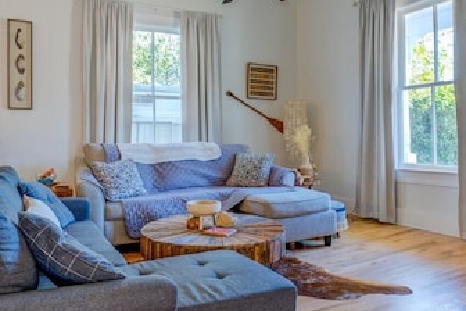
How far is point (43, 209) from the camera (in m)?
2.06
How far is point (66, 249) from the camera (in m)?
1.34
